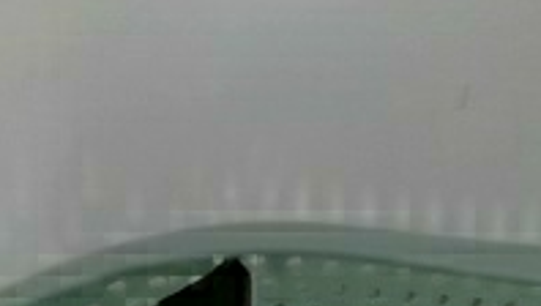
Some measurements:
[request] For this image, determine the depth of the spot at (372, 189).
(a) 10.7 cm
(b) 18.9 cm
[reply] b
[request] The spot at (236, 162) — depth?
(a) 12.0 cm
(b) 19.1 cm
[reply] b
[request] distance camera the spot at (411, 50)
(a) 27.9 cm
(b) 18.6 cm
[reply] b
[request] What's the z-distance of the spot at (381, 105) from the camera?
(a) 38.4 cm
(b) 9.1 cm
(c) 18.7 cm
(d) 78.7 cm
[reply] c
[request] Is the spot at (342, 116) less than 30 cm out from the lens?
(a) No
(b) Yes
[reply] b
